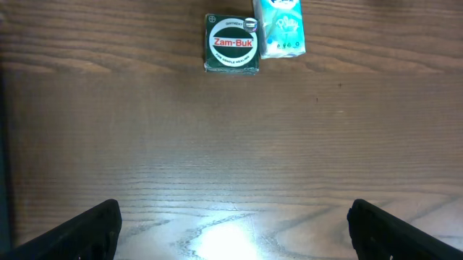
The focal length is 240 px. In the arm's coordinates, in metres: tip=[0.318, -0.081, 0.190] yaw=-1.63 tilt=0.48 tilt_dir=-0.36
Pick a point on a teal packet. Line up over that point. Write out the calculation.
Teal packet: pixel (278, 13)
Going straight down, the gripper lands at: (207, 157)
Error right in the image ≈ 0.077 m
Error up in the image ≈ 0.168 m
Image right, in the arm's axes = (cos(yaw), sin(yaw)) = (cos(-1.63), sin(-1.63)) = (-0.059, -0.998)
Image up, in the arm's axes = (-sin(yaw), cos(yaw)) = (0.998, -0.059)
Move = error right × image right + error up × image up = 0.077 × (-0.059, -0.998) + 0.168 × (0.998, -0.059) = (0.163, -0.087) m
Target = tip + move = (0.318, -0.081) + (0.163, -0.087) = (0.481, -0.168) m
Length of the move = √(0.163² + (-0.087)²) = 0.185 m
Lined up before moving (within 0.02 m)? 0.185 ≥ 0.02, so no
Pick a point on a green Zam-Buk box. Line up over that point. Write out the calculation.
Green Zam-Buk box: pixel (232, 46)
Going straight down, the gripper lands at: (207, 157)
Error right in the image ≈ 0.025 m
Error up in the image ≈ 0.131 m
Image right, in the arm's axes = (cos(yaw), sin(yaw)) = (cos(-1.63), sin(-1.63)) = (-0.059, -0.998)
Image up, in the arm's axes = (-sin(yaw), cos(yaw)) = (0.998, -0.059)
Move = error right × image right + error up × image up = 0.025 × (-0.059, -0.998) + 0.131 × (0.998, -0.059) = (0.129, -0.033) m
Target = tip + move = (0.318, -0.081) + (0.129, -0.033) = (0.447, -0.114) m
Length of the move = √(0.129² + (-0.033)²) = 0.133 m
Lined up before moving (within 0.02 m)? 0.133 ≥ 0.02, so no
